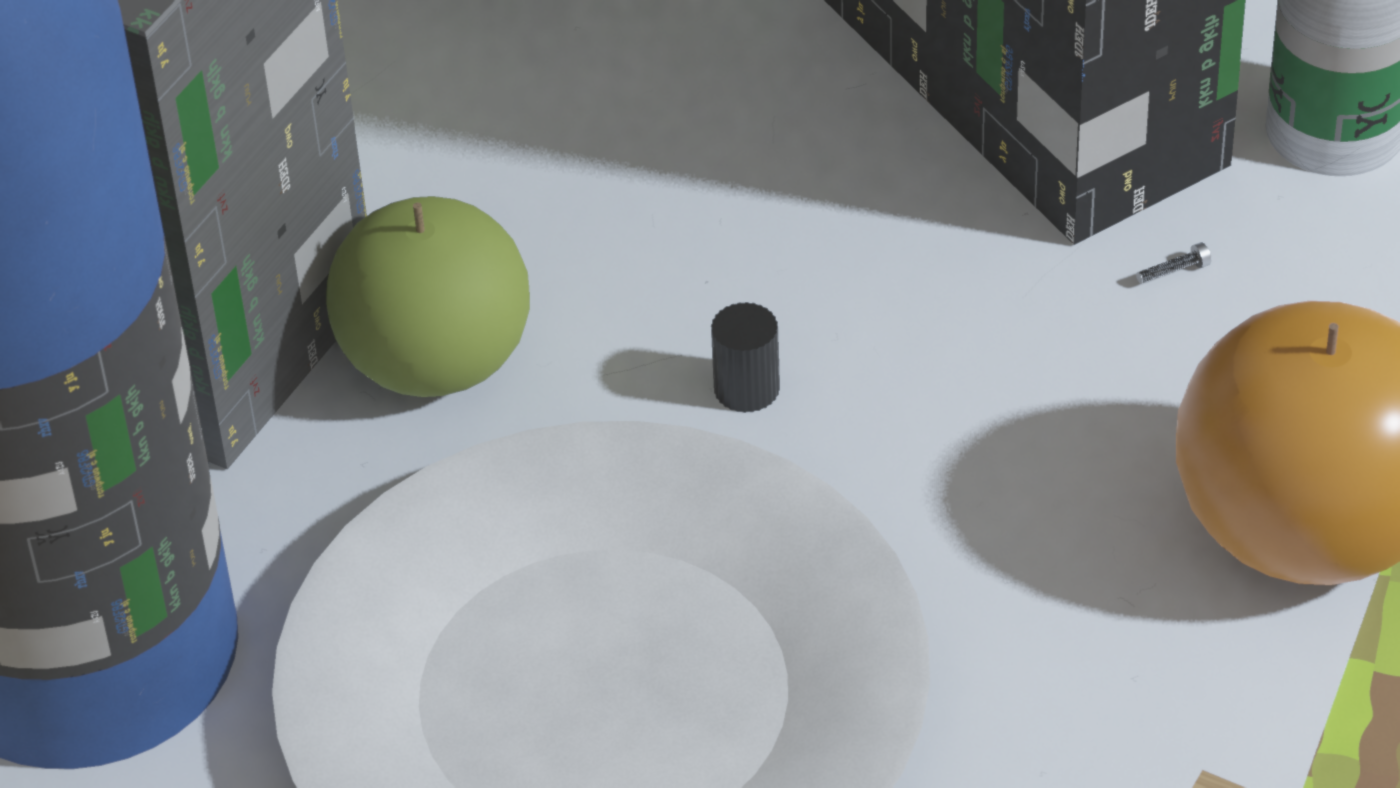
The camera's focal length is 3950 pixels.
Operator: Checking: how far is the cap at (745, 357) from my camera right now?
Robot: 1155 millimeters.
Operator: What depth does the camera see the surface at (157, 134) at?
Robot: 1064 millimeters.
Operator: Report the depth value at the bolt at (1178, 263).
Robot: 1201 millimeters.
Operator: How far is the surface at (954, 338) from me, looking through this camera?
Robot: 1190 millimeters.
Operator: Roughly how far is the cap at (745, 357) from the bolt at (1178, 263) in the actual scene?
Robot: 143 millimeters.
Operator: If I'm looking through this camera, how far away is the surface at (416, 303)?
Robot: 1142 millimeters.
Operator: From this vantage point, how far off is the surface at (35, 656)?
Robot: 1055 millimeters.
